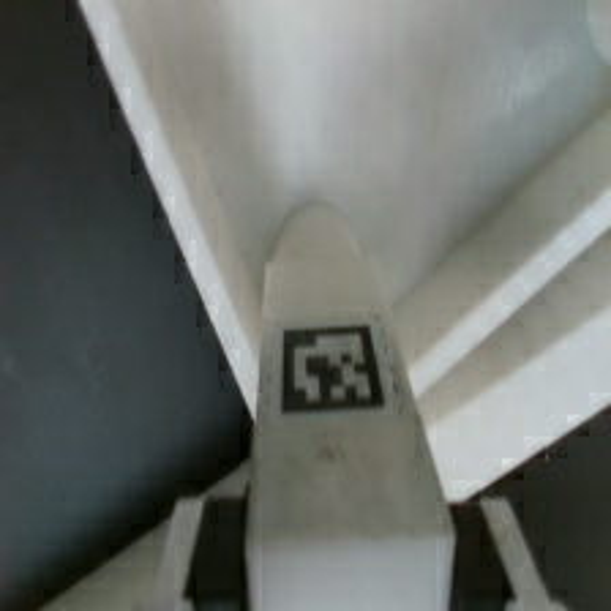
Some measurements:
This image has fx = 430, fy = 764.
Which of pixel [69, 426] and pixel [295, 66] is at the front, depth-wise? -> Pixel [295, 66]
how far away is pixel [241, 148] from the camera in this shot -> Approx. 5.5 inches
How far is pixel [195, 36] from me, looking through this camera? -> Approx. 5.2 inches
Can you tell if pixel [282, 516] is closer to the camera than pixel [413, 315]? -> Yes
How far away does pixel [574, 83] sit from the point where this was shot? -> Approx. 5.6 inches
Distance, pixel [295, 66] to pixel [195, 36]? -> Approx. 1.2 inches
